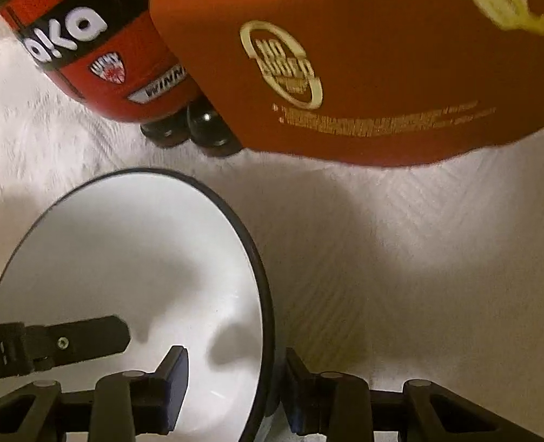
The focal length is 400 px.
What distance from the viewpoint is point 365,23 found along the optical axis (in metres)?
0.113

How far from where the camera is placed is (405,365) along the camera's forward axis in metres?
0.153

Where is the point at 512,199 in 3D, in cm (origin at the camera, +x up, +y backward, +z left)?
(1.2, -16.3, -11.3)

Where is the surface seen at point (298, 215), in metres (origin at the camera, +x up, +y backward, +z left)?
(0.003, -0.201, -0.013)

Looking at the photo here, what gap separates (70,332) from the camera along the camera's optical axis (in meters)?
0.133

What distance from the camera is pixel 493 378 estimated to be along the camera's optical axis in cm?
13.7

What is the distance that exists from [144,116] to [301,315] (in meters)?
0.125

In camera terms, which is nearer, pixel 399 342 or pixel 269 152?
pixel 399 342

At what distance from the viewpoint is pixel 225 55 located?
15.0 cm

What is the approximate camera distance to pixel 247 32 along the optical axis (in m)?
0.132

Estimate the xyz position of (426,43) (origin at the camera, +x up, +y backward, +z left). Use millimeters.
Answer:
(60, -118, -53)

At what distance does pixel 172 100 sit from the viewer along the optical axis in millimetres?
186

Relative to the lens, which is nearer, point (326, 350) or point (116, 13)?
point (116, 13)

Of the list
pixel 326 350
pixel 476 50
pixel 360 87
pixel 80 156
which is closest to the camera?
pixel 476 50

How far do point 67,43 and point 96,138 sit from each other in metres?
0.135

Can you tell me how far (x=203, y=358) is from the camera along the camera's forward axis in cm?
15.3

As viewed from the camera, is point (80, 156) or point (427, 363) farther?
point (80, 156)

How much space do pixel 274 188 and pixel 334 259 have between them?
5.3cm

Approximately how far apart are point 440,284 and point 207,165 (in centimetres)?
14.7

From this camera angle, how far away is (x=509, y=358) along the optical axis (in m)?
0.138

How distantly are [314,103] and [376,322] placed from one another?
0.095m

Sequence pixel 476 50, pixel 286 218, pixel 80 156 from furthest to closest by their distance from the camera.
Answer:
pixel 80 156, pixel 286 218, pixel 476 50

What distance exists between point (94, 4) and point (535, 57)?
17.6cm
